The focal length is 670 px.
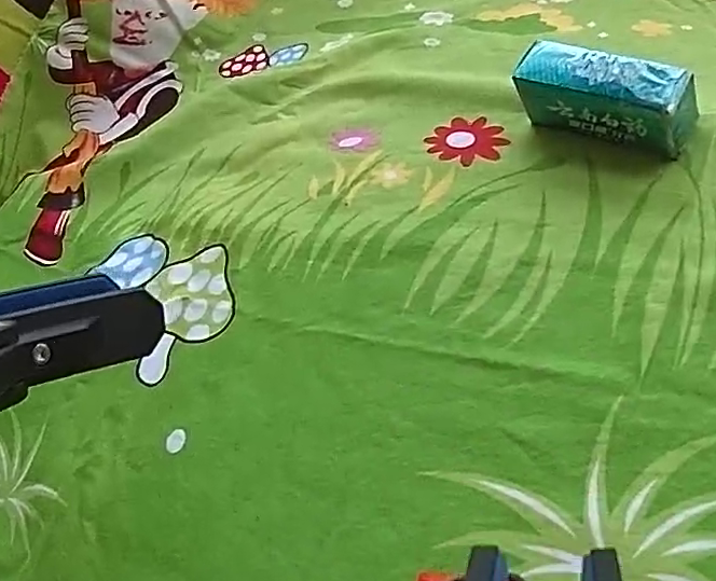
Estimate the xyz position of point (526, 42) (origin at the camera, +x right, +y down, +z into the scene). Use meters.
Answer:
(0.081, -0.133, 0.327)

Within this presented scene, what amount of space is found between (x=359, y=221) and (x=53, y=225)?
200mm

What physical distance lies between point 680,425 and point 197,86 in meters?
0.37

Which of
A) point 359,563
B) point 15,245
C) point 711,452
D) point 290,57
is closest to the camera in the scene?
point 711,452

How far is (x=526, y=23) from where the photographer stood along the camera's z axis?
341 millimetres

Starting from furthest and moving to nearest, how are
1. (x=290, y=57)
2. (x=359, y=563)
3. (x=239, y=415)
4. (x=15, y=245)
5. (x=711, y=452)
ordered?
1. (x=290, y=57)
2. (x=15, y=245)
3. (x=239, y=415)
4. (x=359, y=563)
5. (x=711, y=452)

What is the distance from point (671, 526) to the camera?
157mm

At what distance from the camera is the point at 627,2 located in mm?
326

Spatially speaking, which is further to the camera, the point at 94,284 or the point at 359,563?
the point at 94,284

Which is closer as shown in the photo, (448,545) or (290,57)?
(448,545)

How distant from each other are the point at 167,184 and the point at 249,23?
15.0 cm

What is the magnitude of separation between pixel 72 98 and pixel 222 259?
21.7cm

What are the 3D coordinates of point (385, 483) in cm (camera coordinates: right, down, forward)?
(0.7, 6.0, 20.2)

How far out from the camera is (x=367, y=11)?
41.0cm

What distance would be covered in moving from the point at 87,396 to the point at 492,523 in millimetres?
190

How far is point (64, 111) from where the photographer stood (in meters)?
0.41

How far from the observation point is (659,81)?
0.731ft

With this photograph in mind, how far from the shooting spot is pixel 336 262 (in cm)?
26.9

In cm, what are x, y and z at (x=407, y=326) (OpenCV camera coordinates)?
(1.7, 1.3, 23.5)

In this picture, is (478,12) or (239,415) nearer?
(239,415)

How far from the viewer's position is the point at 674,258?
0.679 feet

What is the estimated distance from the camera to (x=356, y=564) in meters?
0.19

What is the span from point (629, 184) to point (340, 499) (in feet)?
0.51
